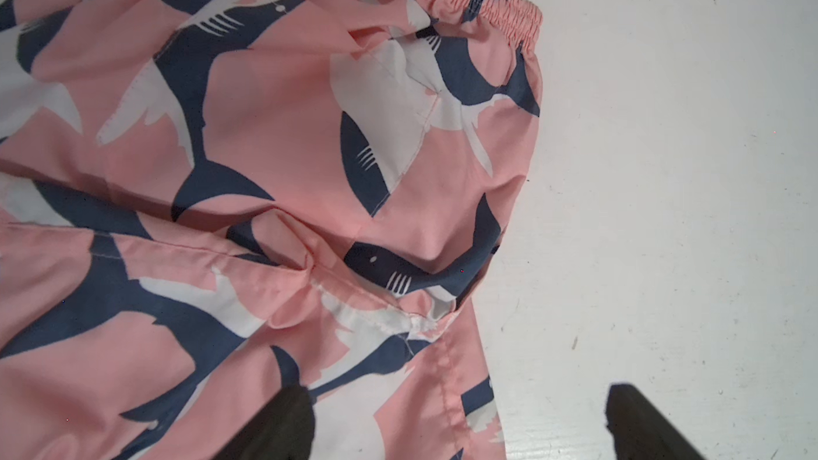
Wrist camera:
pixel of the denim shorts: can't see any denim shorts
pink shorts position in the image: x=272, y=138
